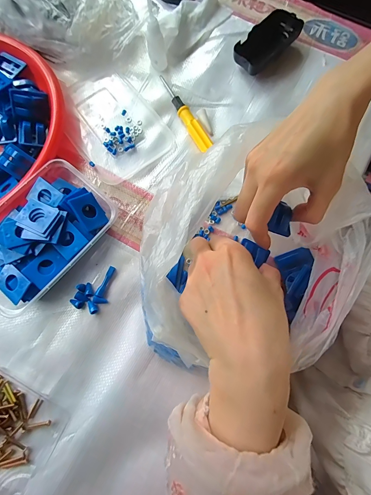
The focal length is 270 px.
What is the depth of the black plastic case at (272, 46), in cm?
39.7
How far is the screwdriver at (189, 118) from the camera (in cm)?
37.6
